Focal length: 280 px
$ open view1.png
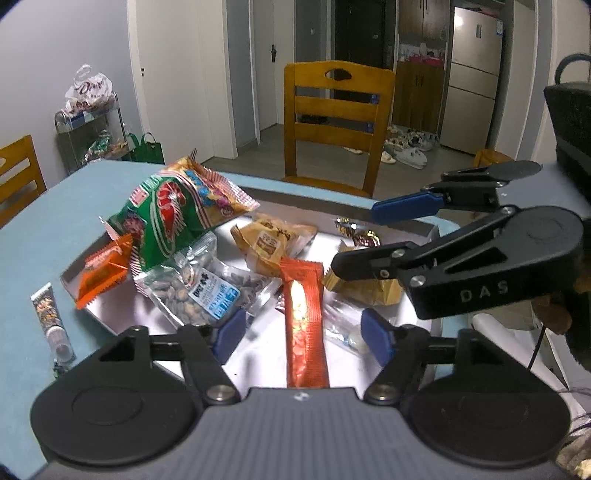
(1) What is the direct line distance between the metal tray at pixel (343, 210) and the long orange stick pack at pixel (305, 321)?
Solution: Approx. 12.6 centimetres
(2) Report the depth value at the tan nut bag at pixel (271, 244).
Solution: Approx. 20.5 centimetres
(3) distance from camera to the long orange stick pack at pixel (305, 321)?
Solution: Approx. 15.7 centimetres
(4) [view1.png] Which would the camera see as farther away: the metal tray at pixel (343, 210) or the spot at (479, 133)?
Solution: The spot at (479, 133)
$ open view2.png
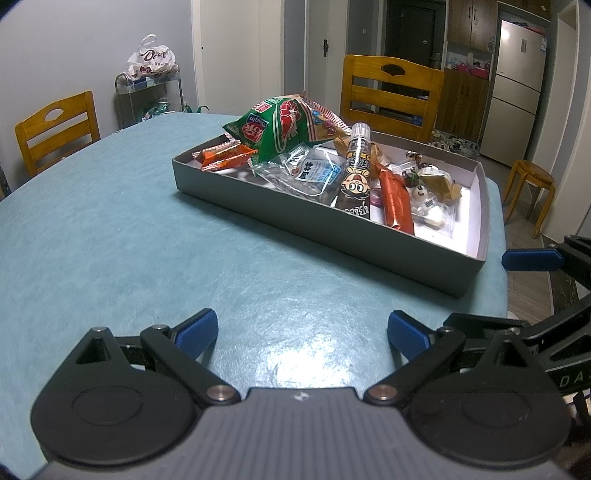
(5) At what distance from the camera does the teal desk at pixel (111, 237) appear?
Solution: Approx. 22.4 centimetres
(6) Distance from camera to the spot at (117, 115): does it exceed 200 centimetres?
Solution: No
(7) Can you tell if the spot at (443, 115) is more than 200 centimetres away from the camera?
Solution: Yes
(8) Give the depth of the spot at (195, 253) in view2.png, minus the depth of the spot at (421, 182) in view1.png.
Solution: -182.7 centimetres
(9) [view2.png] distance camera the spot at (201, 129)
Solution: Approx. 47.4 centimetres
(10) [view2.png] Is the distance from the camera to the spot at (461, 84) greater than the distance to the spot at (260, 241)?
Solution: Yes
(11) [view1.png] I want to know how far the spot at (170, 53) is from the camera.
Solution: Approx. 145.6 centimetres
